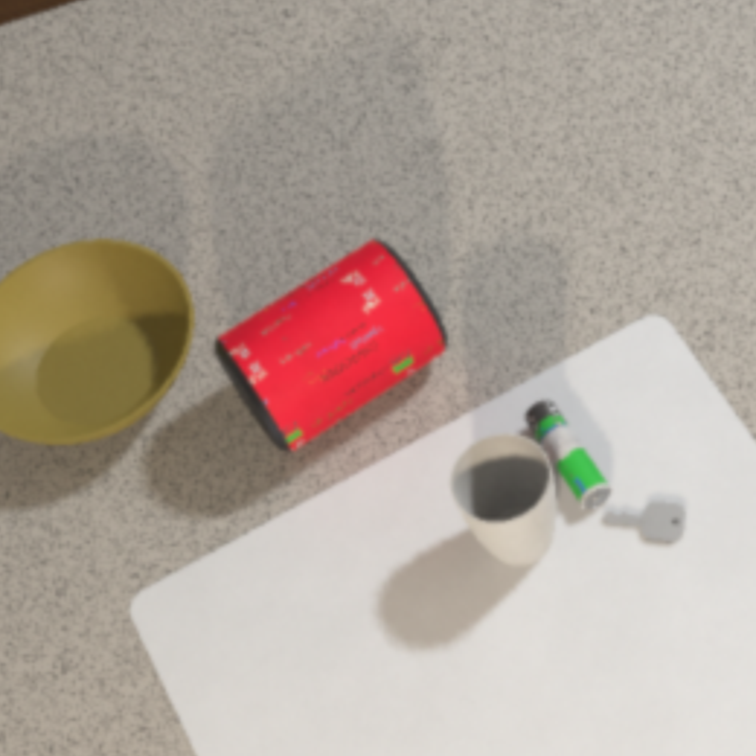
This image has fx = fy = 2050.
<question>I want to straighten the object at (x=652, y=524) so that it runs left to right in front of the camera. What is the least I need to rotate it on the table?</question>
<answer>13°.</answer>
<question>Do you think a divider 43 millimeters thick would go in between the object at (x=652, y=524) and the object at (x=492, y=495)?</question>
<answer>No.</answer>
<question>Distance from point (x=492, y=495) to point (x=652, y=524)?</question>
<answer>86 millimeters.</answer>
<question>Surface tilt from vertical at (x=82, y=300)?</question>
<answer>50°.</answer>
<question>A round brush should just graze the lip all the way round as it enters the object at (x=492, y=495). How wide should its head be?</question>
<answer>50 millimeters.</answer>
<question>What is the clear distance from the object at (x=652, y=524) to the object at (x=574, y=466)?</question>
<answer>6 millimeters.</answer>
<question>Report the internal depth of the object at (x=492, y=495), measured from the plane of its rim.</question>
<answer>62 millimeters.</answer>
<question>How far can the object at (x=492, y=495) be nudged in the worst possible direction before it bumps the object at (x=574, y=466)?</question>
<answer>15 millimeters.</answer>
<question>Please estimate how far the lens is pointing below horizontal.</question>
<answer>56°.</answer>
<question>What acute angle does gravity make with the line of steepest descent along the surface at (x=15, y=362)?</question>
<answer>48°.</answer>
